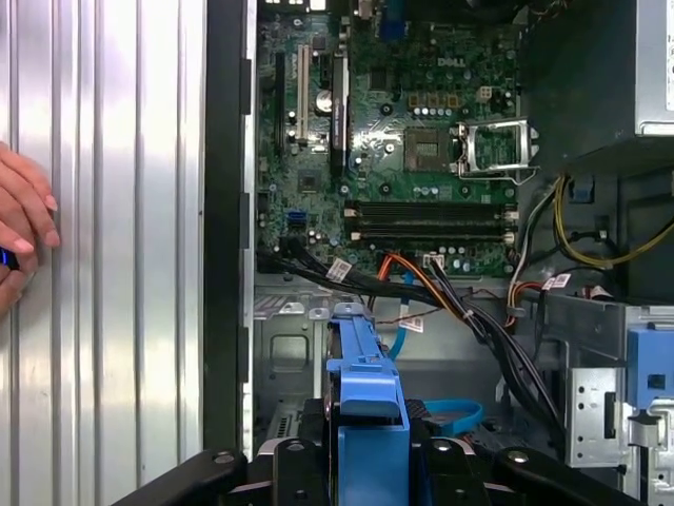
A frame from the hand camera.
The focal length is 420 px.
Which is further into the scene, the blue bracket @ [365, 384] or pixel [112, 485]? pixel [112, 485]
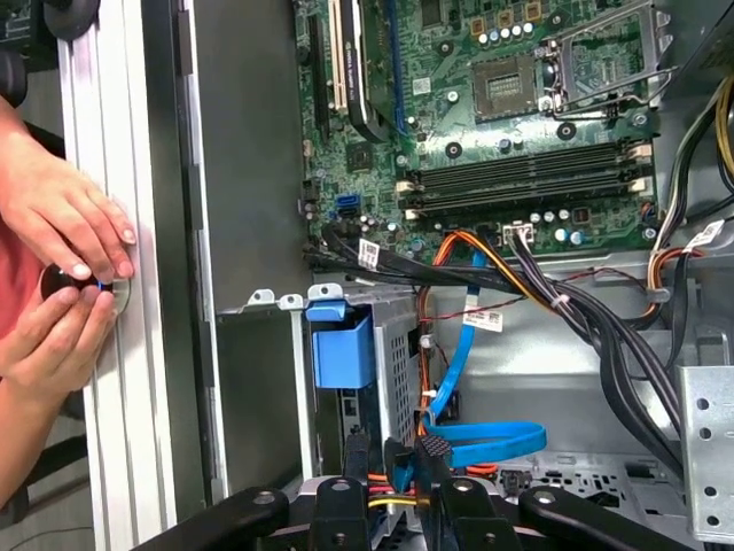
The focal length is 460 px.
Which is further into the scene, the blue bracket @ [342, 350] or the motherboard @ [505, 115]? motherboard
